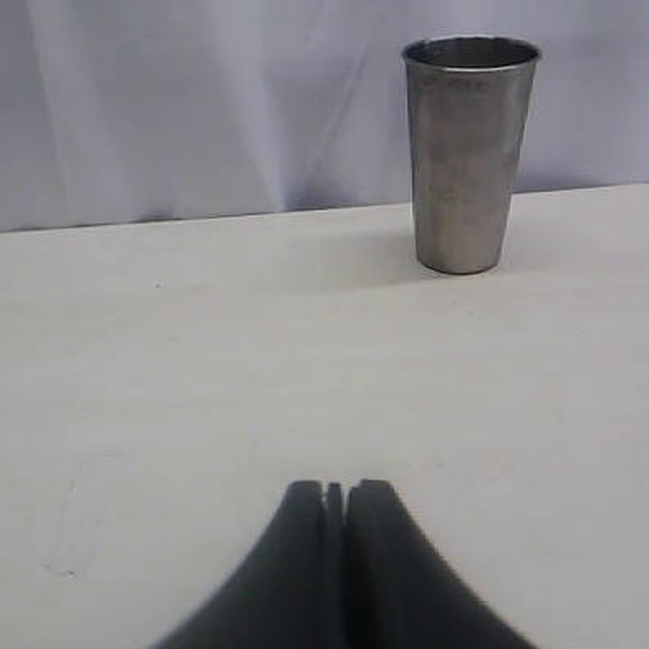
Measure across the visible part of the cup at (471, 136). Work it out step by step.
Real span ≈ 15.9 cm
Edge pixels: (471, 35), (471, 274)
Span in the image = 274 - 35 = 239 px
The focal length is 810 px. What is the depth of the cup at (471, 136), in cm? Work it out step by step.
Distance from the camera = focal length * real span / span in the image = 810 * 15.9 / 239 = 53.9 cm
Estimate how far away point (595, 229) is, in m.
0.63
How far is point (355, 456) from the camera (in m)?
0.41
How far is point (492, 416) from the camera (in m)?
0.44
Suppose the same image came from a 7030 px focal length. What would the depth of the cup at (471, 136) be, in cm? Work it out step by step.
Distance from the camera = focal length * real span / span in the image = 7030 * 15.9 / 239 = 467.7 cm
